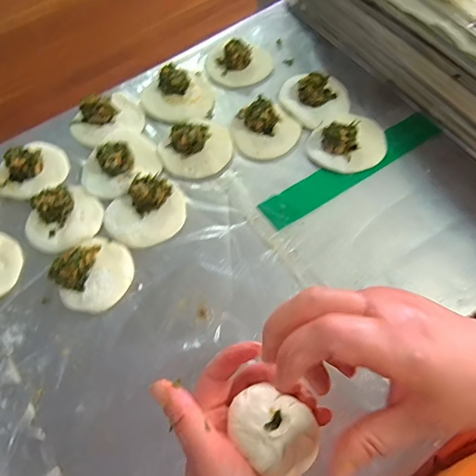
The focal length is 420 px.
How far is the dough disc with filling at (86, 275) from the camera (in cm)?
46.0
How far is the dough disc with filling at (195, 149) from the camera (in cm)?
53.5
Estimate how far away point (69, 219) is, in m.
0.484
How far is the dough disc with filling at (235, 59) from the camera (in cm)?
60.1
